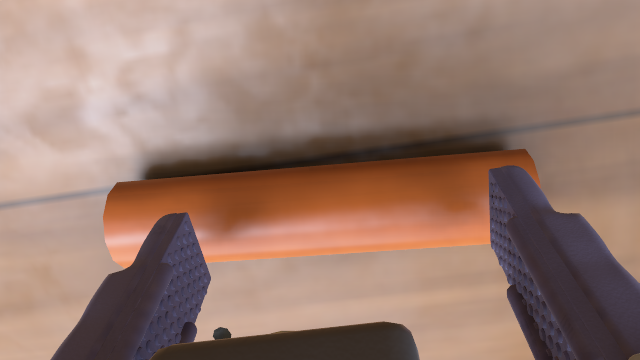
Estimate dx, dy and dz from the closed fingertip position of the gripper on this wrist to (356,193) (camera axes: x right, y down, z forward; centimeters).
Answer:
(0.7, -1.0, 1.8)

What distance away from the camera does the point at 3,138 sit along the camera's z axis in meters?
0.205

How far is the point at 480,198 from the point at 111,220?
0.136 m

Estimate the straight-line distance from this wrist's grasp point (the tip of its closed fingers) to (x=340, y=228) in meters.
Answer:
0.019

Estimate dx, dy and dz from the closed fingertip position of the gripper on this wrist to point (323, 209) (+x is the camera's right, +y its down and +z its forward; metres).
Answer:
(-0.005, -0.005, 0.018)

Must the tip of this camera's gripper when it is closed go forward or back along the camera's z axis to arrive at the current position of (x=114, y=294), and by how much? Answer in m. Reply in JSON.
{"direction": "back", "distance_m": 0.036}

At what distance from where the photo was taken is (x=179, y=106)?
0.196m

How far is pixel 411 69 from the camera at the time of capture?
0.185m

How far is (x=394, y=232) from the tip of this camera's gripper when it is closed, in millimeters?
28

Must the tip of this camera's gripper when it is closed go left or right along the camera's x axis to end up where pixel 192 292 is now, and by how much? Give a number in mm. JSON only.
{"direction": "left", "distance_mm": 46}

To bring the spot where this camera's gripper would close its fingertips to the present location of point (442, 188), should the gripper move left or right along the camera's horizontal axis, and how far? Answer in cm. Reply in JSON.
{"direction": "right", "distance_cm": 3.7}

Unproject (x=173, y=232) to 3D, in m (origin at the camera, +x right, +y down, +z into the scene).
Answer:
(-0.044, 0.016, 0.146)

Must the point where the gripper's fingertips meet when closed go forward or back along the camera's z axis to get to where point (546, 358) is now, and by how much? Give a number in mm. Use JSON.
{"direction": "back", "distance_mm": 48}

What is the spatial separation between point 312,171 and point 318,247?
2.9cm

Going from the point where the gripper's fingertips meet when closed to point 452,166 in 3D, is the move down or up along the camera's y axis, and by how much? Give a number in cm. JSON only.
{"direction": "up", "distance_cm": 2.0}

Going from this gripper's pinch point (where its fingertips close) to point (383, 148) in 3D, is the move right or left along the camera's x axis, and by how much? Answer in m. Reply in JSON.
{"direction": "right", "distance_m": 0.020}

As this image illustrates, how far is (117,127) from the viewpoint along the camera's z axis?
7.91 inches

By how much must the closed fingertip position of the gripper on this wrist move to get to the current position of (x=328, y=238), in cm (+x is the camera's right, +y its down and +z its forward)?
(-0.3, 0.6, 2.1)

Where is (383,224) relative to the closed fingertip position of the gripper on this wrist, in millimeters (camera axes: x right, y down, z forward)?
(17, 1, 17)

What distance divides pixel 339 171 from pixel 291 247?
34 mm
